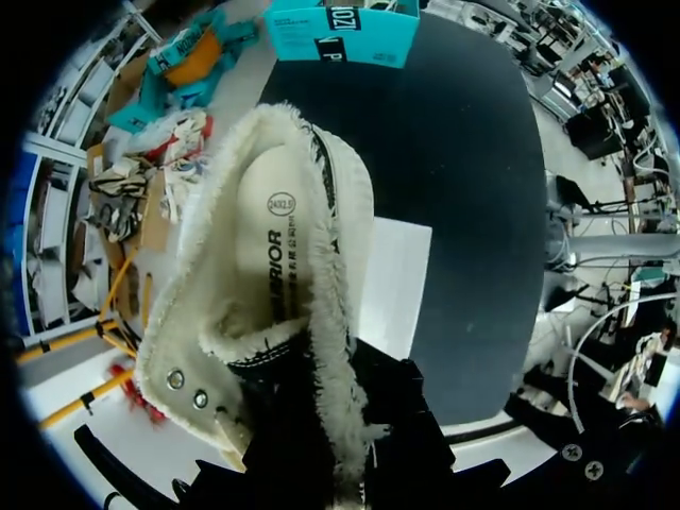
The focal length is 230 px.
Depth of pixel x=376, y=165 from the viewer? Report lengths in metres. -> 0.36
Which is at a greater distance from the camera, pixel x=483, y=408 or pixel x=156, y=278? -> pixel x=156, y=278
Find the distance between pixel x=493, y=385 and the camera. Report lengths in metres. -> 0.37
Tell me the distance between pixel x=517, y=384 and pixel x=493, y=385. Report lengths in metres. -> 0.10
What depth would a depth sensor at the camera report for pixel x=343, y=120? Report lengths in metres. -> 0.36
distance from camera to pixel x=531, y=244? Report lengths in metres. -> 0.36
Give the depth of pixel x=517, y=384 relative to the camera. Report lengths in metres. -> 0.38
